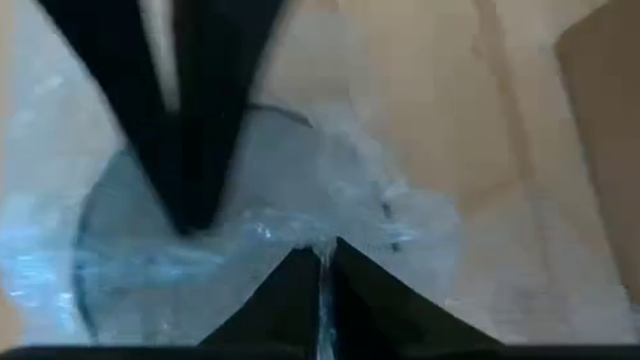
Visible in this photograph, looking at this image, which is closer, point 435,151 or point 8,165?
point 8,165

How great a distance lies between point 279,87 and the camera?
24.0 cm

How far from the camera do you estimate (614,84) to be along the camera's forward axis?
0.860 ft

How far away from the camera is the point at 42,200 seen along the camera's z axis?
193 millimetres

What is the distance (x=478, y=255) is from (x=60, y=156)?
22.9 centimetres

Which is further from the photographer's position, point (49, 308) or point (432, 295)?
point (432, 295)

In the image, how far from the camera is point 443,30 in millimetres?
279

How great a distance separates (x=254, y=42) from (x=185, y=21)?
15mm

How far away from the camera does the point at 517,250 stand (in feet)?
0.837

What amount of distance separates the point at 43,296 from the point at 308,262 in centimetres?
15.8

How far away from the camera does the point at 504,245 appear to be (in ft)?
0.832

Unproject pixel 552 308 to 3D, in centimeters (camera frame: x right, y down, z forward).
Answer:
(13.3, 7.4, 25.2)

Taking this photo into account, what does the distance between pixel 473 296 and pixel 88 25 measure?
22.8 cm

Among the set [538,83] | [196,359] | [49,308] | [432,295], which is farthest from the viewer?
[538,83]

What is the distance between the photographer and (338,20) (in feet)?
0.854

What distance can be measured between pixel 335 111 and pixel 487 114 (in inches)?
3.86

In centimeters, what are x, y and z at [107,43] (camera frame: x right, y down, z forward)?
(-4.0, -2.6, 7.8)

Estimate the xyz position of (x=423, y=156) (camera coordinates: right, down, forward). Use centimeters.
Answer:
(5.9, -1.4, 25.4)

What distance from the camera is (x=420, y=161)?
0.252 metres

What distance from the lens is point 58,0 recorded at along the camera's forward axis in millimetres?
72

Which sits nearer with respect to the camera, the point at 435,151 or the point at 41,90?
the point at 41,90

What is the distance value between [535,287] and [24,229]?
273 mm

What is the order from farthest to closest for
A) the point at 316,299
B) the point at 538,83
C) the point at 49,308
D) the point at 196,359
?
the point at 538,83
the point at 49,308
the point at 316,299
the point at 196,359
